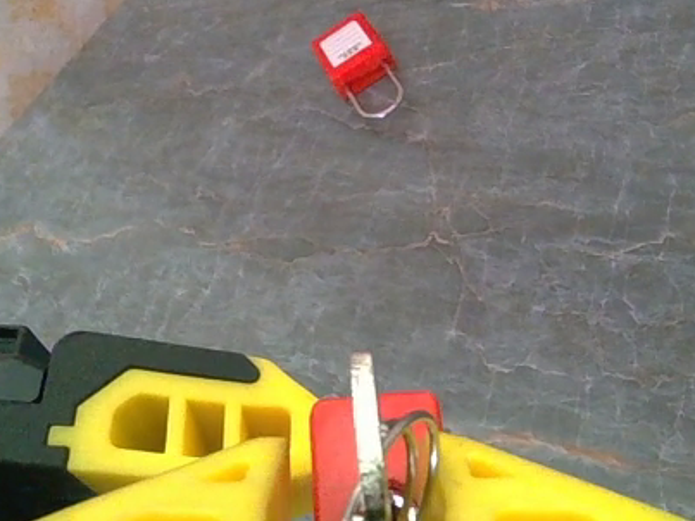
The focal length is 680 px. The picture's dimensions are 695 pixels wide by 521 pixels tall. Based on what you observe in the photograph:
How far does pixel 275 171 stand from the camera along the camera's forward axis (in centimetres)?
40.9

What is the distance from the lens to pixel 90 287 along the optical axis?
0.44 metres

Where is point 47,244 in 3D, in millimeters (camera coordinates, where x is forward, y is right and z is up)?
(480, -214, 12)

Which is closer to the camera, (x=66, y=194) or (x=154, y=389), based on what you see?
(x=154, y=389)

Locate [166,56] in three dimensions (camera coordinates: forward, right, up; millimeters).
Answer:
(536, -146, 165)

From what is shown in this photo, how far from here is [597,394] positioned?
0.867ft

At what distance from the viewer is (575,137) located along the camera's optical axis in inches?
12.75

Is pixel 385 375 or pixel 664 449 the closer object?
pixel 664 449

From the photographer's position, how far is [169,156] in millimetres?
466

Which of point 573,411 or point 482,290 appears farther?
point 482,290

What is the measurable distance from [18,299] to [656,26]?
1.412 feet

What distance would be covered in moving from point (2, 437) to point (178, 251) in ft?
0.98

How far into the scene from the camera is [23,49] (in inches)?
25.56

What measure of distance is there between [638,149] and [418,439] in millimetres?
256

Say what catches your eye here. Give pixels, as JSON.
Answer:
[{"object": "wire ring", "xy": [432, 466]}]

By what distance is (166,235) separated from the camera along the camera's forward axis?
0.42 metres

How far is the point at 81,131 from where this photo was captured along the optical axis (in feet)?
1.76

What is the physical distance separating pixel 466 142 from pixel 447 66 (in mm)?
61
